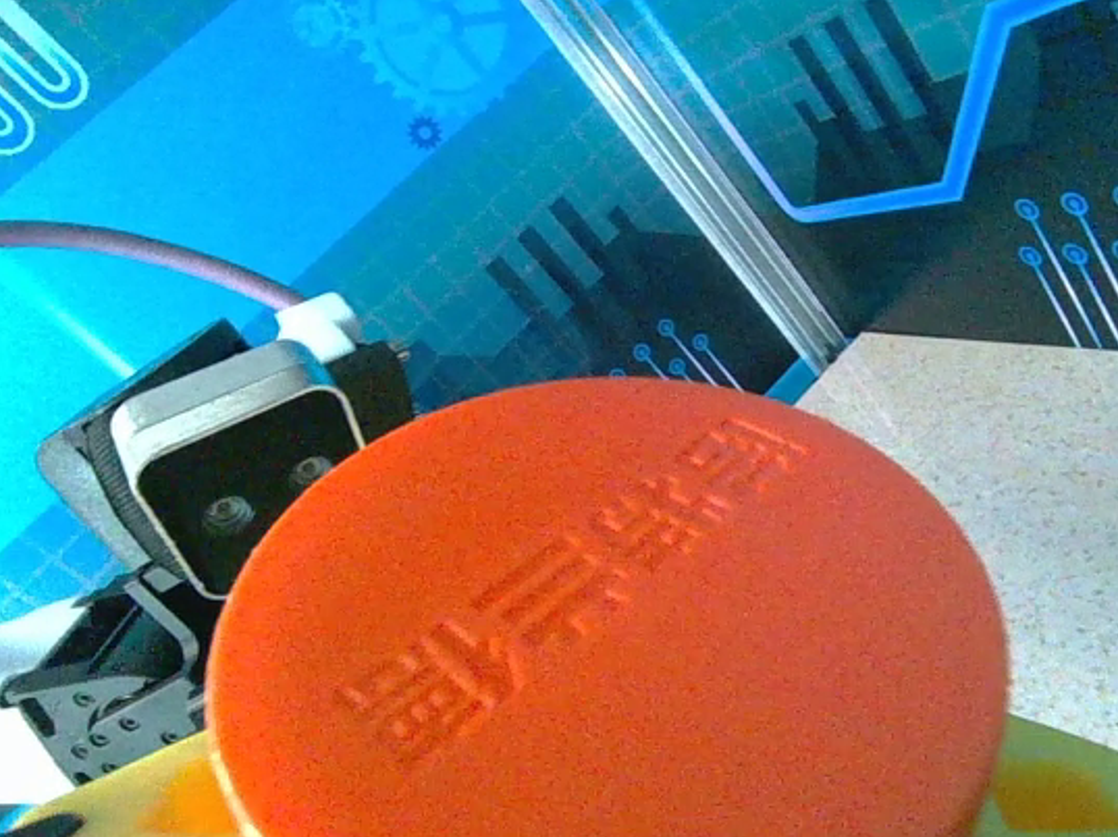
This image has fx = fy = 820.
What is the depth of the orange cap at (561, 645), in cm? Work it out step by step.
Actual span: about 5.3 cm
Endpoints: (215, 645), (1002, 645)
Span in the image = 1002 - 215 = 787 px
Depth = focal length * actual span / span in the image = 820 * 5.3 / 787 = 5.5 cm
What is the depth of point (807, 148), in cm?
68.0
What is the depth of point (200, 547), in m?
0.161
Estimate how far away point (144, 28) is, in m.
0.651
